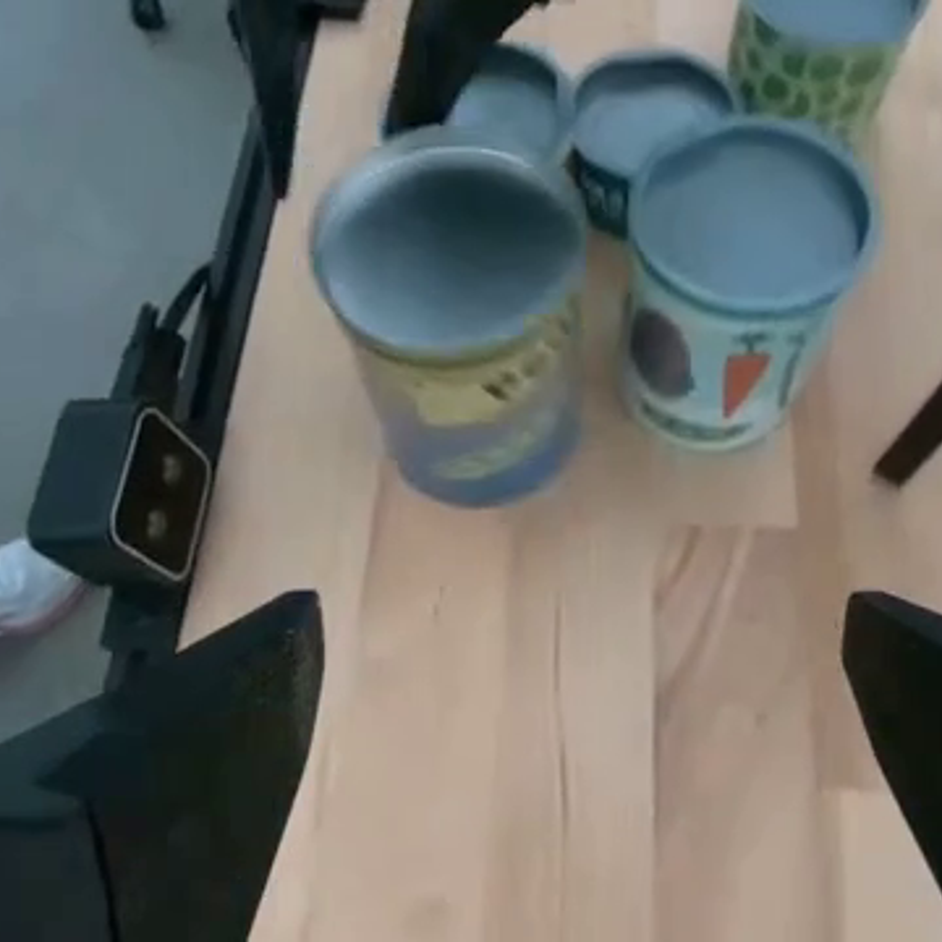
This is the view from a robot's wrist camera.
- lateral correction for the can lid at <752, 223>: right
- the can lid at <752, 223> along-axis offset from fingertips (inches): 6
